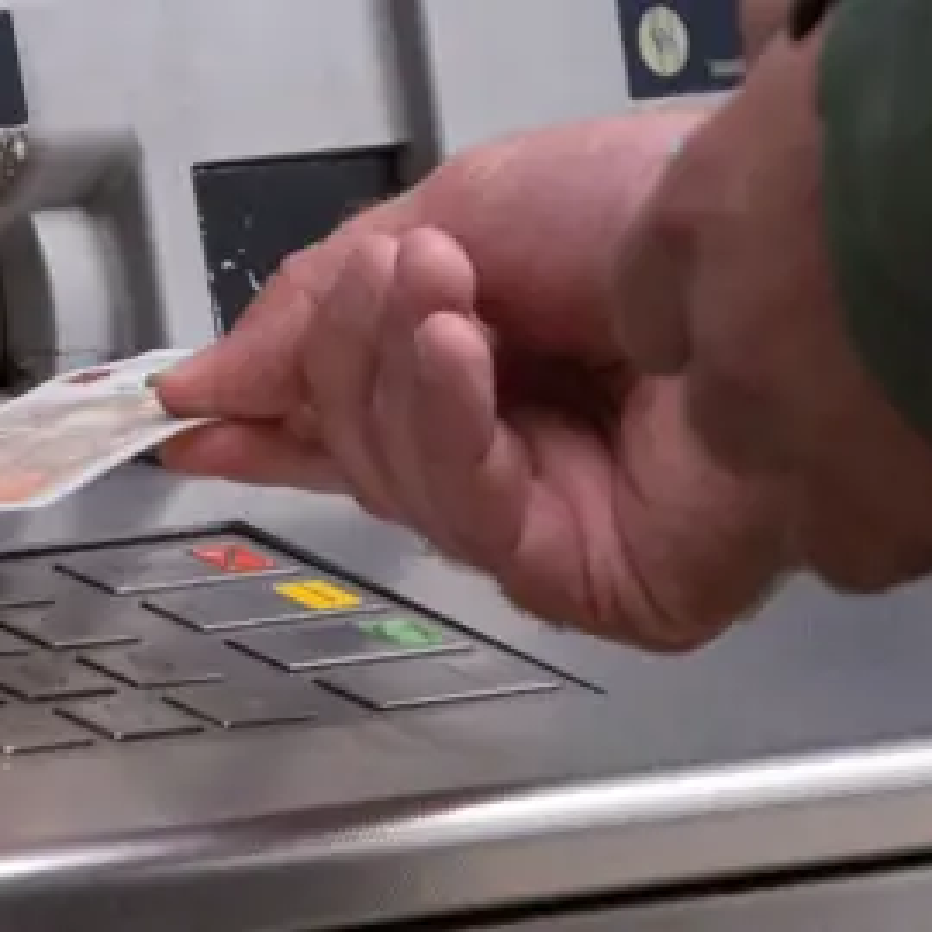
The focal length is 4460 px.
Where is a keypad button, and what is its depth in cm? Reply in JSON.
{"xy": [350, 643], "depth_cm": 88.2}
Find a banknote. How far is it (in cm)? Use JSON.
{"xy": [8, 453], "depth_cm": 91.3}
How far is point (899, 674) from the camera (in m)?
0.858
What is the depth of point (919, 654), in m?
0.873
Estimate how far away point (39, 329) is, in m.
1.071
